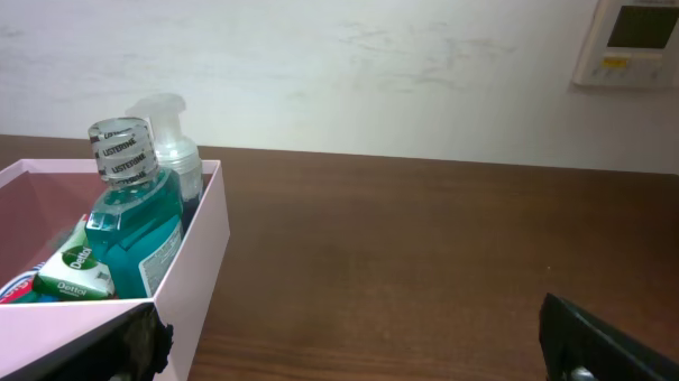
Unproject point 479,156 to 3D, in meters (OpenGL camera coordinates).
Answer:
(0.241, 0.059, -0.626)

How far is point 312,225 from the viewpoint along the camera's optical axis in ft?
1.426

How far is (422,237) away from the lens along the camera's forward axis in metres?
0.425

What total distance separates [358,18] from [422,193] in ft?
0.890

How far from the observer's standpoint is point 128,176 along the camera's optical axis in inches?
8.35

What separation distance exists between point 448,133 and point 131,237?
513 mm

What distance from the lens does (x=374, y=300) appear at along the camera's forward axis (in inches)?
13.18

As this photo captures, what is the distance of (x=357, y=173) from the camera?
564 mm

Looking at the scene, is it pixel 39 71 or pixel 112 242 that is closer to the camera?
pixel 112 242

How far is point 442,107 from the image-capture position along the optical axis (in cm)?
58.8

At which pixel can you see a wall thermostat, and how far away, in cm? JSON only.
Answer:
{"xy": [639, 36], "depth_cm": 51.4}

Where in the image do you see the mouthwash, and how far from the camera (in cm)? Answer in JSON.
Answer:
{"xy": [131, 231], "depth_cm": 21.7}

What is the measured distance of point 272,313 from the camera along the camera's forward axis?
12.42 inches

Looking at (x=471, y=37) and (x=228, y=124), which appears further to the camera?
(x=228, y=124)

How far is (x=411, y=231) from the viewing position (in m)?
0.434

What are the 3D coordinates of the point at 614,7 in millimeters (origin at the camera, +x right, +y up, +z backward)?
(377, 251, -497)

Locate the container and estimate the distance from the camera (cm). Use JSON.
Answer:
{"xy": [193, 268], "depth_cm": 27.4}

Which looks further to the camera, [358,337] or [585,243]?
[585,243]

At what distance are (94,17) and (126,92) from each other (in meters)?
0.116

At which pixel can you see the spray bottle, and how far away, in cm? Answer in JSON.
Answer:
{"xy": [172, 146], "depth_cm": 29.5}

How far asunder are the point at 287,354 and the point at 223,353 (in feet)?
0.162
